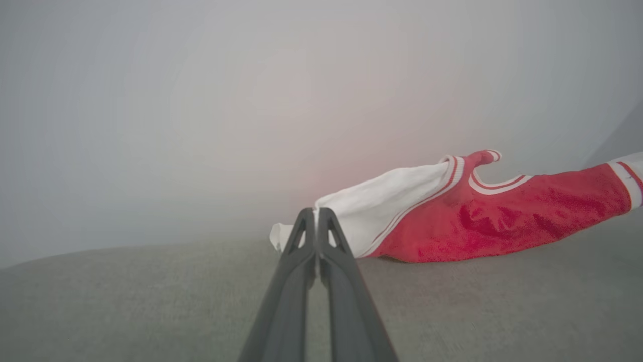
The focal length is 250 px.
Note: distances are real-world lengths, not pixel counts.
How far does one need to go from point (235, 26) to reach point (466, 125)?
333 millimetres

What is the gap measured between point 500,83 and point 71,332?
515 millimetres

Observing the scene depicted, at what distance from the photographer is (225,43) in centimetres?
25.9

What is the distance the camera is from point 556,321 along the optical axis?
0.194m

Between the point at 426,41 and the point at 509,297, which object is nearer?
the point at 509,297

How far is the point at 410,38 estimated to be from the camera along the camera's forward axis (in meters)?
0.279

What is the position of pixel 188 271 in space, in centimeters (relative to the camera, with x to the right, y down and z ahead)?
(-11.7, 8.8, 21.6)

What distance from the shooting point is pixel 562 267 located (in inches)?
9.37

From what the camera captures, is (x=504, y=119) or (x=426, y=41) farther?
(x=504, y=119)

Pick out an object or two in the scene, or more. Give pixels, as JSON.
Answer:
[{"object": "garment", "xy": [502, 221]}]

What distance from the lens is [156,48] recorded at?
25.1 cm

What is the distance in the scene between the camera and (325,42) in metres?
0.270

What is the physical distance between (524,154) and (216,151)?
508 millimetres

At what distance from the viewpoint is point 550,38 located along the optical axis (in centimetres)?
30.6

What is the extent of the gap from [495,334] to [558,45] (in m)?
0.368

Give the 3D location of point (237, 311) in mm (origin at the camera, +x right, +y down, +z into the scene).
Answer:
(-65, 109, 191)

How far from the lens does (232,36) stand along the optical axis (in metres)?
0.257

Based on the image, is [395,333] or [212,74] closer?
[395,333]
